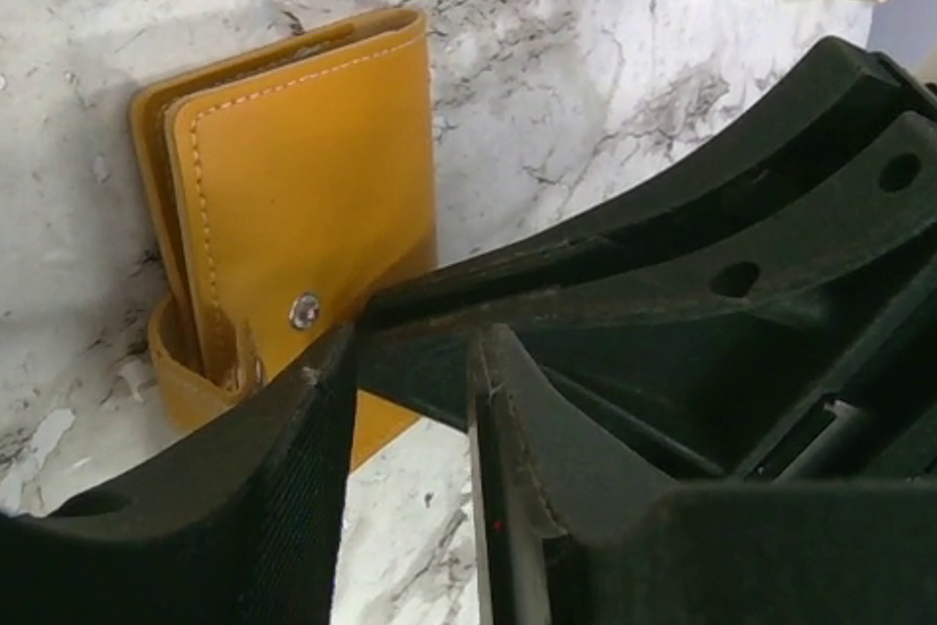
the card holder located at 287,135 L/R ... Left.
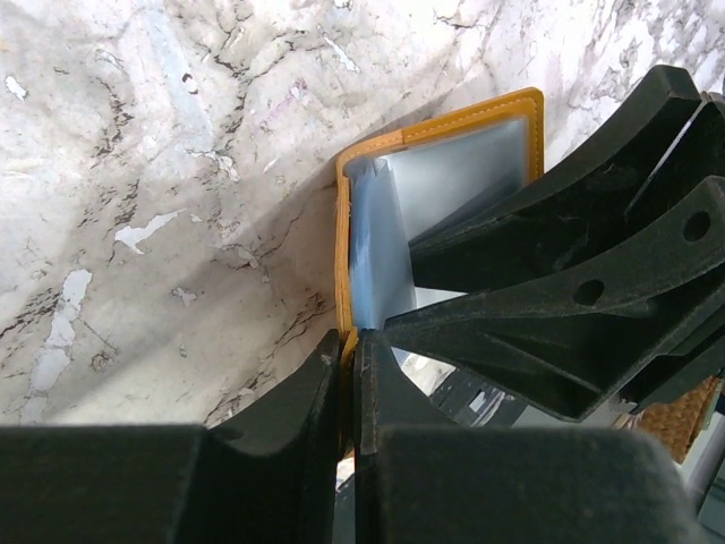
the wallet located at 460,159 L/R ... Right.
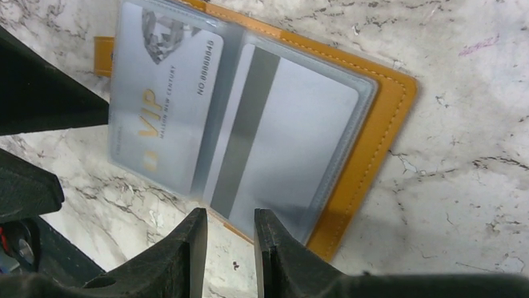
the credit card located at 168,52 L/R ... Left.
